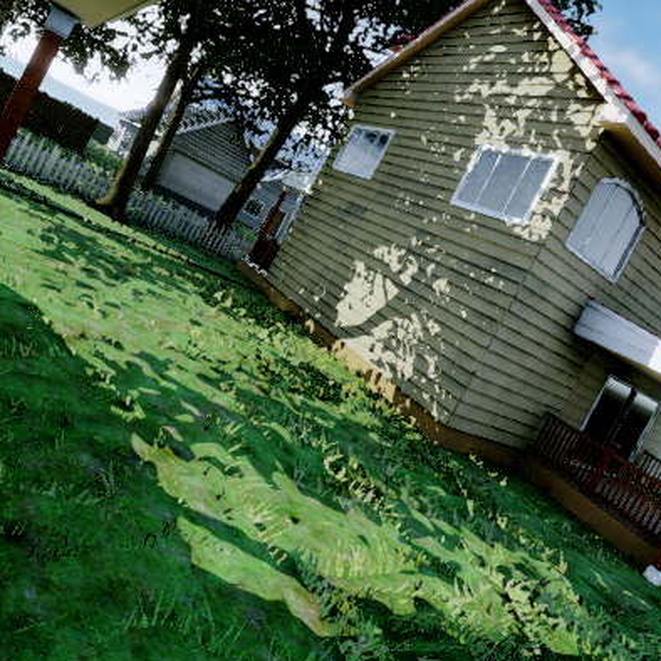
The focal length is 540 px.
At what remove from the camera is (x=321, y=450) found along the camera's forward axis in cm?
672

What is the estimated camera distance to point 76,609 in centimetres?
301

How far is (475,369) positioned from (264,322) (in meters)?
4.54

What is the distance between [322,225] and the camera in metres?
14.2

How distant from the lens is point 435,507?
6901 millimetres

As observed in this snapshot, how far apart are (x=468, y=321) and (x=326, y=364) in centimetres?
289

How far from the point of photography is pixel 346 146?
14584 millimetres

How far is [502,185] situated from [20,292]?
8.23m

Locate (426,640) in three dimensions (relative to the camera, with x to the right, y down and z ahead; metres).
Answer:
(0.72, 2.24, 4.35)

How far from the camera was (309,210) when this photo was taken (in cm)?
1497

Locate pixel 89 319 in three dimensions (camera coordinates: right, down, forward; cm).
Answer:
(-301, -18, 680)

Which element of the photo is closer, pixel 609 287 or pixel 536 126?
pixel 536 126

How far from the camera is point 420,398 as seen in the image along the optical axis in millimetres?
10097

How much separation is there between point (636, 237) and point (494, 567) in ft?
24.6

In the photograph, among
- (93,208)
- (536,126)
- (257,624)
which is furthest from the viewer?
(93,208)

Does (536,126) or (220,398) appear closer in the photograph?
(220,398)

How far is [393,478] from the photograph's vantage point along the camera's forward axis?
7.01 meters

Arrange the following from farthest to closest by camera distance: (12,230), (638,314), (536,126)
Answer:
(638,314), (536,126), (12,230)

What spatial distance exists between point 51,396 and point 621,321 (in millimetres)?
9124

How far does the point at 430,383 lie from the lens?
1002cm

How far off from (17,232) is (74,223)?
9.63 feet

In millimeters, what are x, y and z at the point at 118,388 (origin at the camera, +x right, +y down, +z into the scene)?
(-2104, 535, 5497)

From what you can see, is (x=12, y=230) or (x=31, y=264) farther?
(x=12, y=230)
